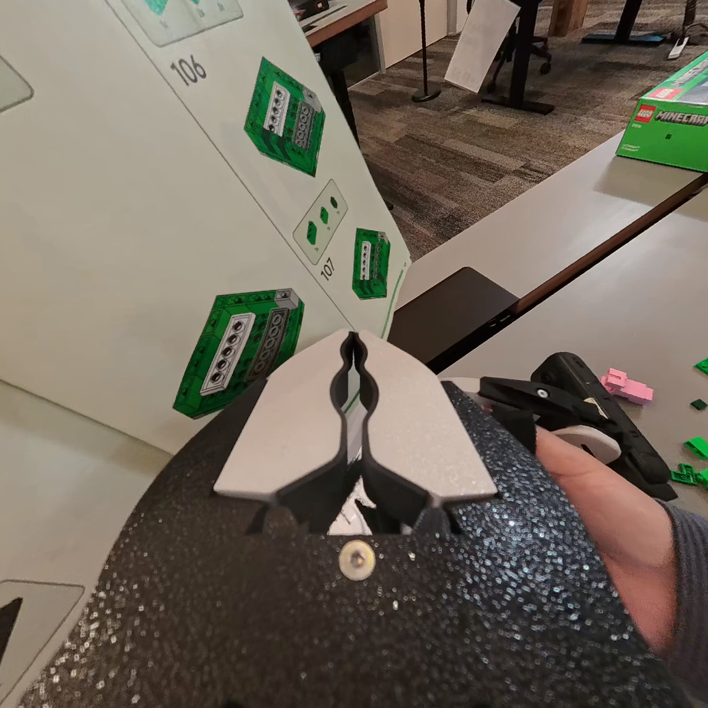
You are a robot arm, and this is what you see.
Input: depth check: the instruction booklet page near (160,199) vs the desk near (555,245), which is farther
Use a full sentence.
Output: Of the instruction booklet page near (160,199) and the desk near (555,245), the one with the larger depth is the desk.
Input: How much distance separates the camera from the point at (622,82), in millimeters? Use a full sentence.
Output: In this image, the depth of the point at (622,82) is roughly 1928 millimeters.
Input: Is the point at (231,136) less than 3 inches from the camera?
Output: no
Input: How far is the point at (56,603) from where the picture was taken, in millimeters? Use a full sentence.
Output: The estimated depth of the point at (56,603) from the camera is 86 millimeters.
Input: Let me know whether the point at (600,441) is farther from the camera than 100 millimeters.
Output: yes
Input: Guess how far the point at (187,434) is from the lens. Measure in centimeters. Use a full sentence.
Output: The estimated depth of the point at (187,434) from the camera is 10.4 centimeters.
